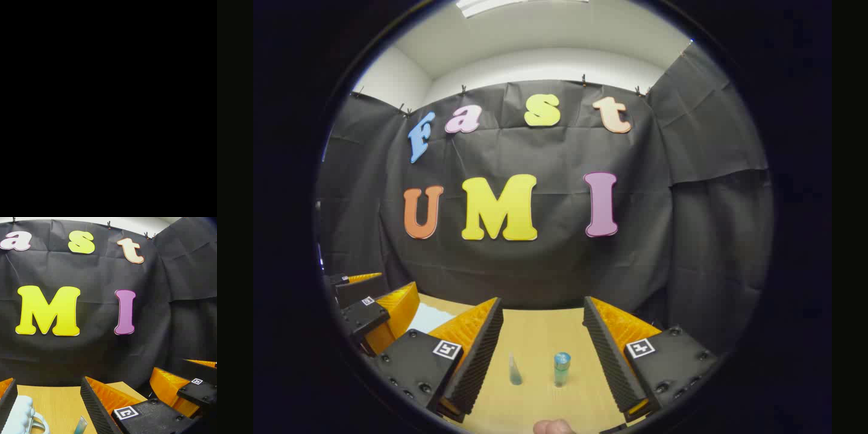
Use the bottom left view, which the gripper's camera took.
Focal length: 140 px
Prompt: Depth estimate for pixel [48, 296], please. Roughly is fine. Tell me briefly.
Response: The camera is separated from pixel [48, 296] by 62 centimetres.

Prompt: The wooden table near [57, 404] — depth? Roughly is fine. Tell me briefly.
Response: The camera is separated from the wooden table near [57, 404] by 46 centimetres.

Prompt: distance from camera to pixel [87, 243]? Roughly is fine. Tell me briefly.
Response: Pixel [87, 243] has a depth from the camera of 73 centimetres.

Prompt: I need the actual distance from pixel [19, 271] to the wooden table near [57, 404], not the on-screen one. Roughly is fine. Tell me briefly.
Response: The distance from pixel [19, 271] to the wooden table near [57, 404] is 79 centimetres.

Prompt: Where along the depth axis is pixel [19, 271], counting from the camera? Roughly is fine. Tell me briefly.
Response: Relative to the camera, pixel [19, 271] sits at a depth of 55 centimetres.

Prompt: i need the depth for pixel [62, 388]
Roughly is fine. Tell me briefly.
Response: The z-distance from the camera to pixel [62, 388] is 62 centimetres.

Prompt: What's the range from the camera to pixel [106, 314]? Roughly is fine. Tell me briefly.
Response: Pixel [106, 314] has a depth from the camera of 76 centimetres.

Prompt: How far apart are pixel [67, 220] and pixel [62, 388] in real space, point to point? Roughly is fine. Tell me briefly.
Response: The distance from pixel [67, 220] to pixel [62, 388] is 125 centimetres.

